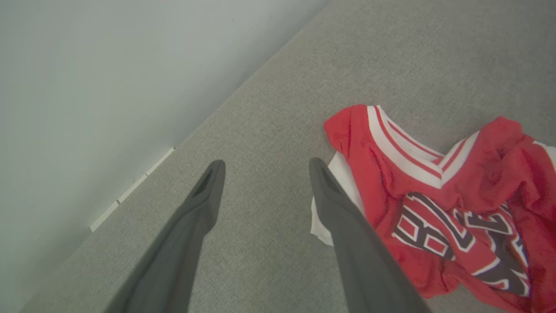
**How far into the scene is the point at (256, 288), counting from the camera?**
20.4 cm.

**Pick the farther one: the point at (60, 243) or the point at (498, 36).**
The point at (60, 243).

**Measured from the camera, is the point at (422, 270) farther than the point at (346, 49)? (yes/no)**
No.

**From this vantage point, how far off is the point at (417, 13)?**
29.9 cm.

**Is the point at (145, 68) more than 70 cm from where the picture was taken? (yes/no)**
No.

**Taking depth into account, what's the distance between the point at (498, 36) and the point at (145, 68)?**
52.2 cm.

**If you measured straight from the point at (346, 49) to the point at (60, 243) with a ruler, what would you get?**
68.1 cm.

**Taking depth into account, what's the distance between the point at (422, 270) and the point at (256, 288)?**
15.0 cm.

